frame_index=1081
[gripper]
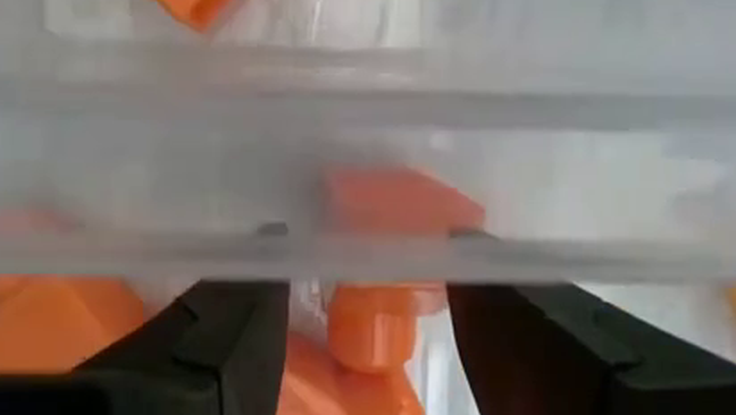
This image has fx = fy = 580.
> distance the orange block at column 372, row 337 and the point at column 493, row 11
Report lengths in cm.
11.0 cm
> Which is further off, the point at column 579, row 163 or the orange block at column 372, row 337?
the point at column 579, row 163
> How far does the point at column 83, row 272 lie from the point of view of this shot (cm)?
18.1 cm
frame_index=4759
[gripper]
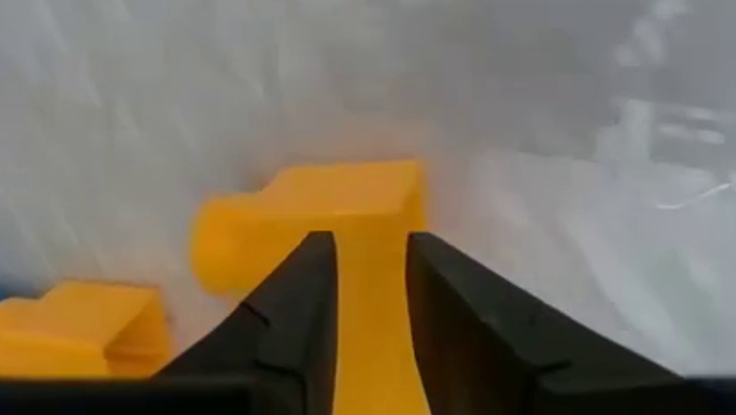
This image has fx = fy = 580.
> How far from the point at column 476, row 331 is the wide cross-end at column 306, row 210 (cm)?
6.4 cm
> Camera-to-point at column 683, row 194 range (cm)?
14.1 cm
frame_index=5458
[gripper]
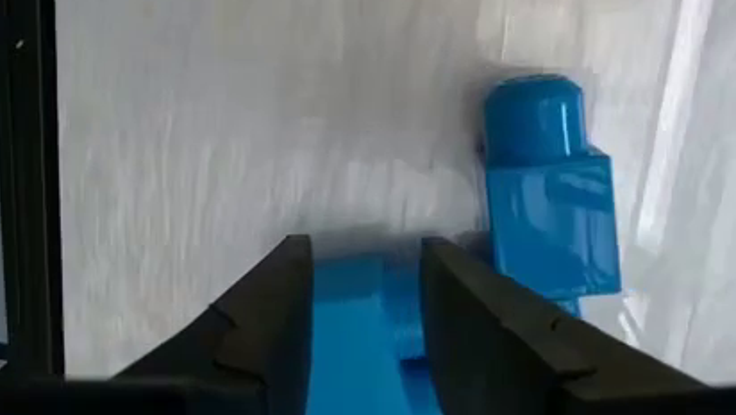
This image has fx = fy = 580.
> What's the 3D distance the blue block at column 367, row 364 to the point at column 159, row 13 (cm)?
13.1 cm
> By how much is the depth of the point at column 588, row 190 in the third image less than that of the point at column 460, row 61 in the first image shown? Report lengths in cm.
2.8 cm
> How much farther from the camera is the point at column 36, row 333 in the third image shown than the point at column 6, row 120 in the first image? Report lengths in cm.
5.2 cm
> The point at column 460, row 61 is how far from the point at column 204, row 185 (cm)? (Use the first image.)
9.2 cm
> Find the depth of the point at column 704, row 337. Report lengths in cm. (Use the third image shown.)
20.0 cm
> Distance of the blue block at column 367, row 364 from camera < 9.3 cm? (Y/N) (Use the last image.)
N
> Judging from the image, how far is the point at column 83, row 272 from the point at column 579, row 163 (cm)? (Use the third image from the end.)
16.7 cm
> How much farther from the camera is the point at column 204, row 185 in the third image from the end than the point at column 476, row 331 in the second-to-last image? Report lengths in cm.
11.1 cm
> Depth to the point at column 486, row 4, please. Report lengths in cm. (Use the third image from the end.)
18.8 cm
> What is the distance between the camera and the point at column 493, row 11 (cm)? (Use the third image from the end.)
18.9 cm
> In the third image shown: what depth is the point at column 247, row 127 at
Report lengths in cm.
19.1 cm
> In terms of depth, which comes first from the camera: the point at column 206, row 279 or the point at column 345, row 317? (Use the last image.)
the point at column 345, row 317
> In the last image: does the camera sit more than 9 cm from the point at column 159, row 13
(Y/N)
Y
